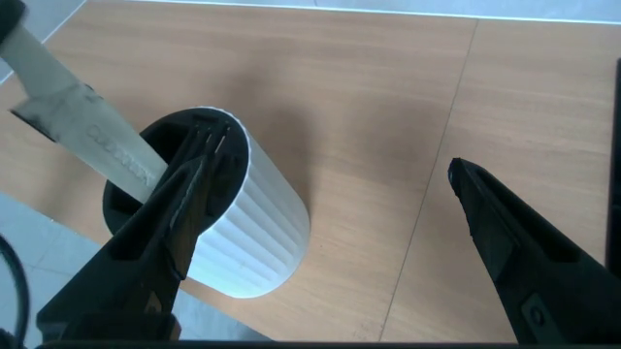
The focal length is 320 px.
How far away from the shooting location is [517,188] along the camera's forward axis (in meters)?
0.378

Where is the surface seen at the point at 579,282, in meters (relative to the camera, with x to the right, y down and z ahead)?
(0.061, 0.025, 0.071)

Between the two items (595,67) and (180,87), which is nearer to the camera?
(595,67)

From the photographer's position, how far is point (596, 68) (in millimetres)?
426

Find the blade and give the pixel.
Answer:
[79, 115]

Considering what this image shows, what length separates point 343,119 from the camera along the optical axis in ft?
1.606

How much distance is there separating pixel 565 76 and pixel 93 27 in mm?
1047

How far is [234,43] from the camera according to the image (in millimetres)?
651

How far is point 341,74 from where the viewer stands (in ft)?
1.760

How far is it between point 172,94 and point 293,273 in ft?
1.433

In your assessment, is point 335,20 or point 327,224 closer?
point 327,224

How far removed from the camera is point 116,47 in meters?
0.768

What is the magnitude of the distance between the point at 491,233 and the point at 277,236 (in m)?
0.242

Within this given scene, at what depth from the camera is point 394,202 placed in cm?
40.8

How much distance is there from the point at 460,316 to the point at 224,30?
667 mm

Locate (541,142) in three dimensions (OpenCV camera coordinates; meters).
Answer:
(0.296, -0.038, 0.397)

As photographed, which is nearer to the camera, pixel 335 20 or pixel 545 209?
pixel 545 209

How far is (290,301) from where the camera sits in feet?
1.252
